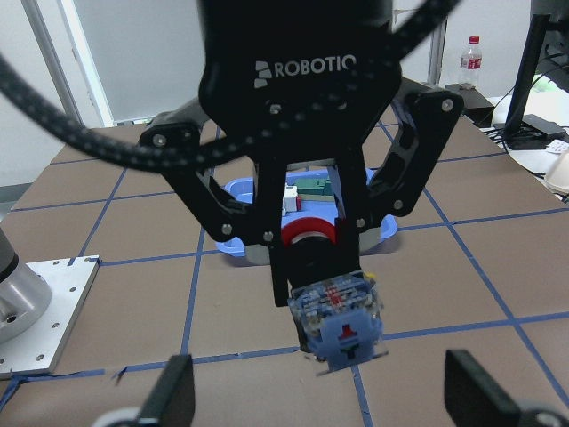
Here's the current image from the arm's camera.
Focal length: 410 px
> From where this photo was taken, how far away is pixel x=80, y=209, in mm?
958
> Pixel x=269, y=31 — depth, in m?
0.148
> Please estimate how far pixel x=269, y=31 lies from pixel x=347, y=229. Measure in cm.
9.6
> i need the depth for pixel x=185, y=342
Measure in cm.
61.7
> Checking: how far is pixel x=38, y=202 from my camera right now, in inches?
39.5
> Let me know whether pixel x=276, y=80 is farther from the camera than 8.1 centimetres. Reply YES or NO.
YES.
